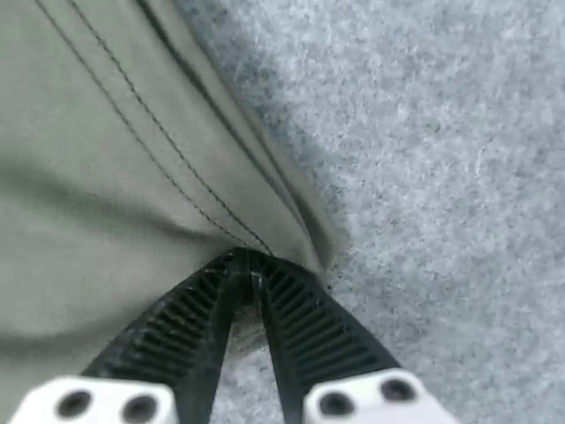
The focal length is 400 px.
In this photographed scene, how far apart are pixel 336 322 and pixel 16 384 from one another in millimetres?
106

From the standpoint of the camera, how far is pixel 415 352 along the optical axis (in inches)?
5.44

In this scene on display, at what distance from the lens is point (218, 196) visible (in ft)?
0.375

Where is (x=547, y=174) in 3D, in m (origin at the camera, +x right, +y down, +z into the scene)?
(0.083, -0.010, 0.123)

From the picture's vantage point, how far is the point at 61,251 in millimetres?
118

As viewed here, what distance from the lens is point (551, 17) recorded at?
11.1 cm

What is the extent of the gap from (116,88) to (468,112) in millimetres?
99

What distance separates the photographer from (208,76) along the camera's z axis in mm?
106

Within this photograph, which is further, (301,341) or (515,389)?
(515,389)

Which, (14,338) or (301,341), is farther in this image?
(14,338)

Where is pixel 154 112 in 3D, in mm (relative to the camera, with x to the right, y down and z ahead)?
(-33, -25, 108)

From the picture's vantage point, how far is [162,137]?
110 millimetres

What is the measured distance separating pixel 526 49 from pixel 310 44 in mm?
61

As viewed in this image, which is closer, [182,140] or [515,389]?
[182,140]

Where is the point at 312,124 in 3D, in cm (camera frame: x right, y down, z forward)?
(1.0, -2.4, 11.6)

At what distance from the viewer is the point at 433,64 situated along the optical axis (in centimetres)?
11.3

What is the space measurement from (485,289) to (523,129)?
0.052 metres

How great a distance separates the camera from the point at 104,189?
11.3cm

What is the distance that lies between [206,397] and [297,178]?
0.062m

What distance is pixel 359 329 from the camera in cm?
9.5

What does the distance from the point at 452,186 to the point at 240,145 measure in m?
0.066
